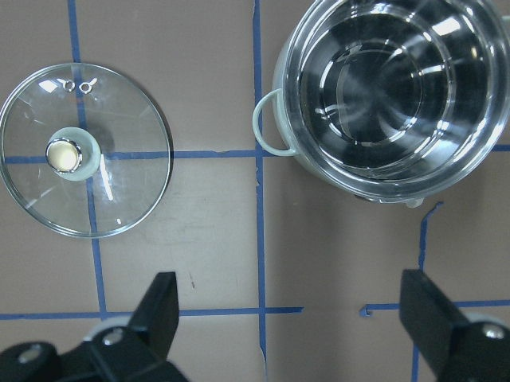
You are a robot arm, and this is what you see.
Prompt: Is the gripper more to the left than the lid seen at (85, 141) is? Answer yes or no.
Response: No

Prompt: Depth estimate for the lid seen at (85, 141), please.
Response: Roughly 18.4 in

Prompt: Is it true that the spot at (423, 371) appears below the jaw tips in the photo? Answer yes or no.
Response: Yes

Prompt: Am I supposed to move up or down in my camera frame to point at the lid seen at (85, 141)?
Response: Up

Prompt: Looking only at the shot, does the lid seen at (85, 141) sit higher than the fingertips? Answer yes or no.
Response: Yes

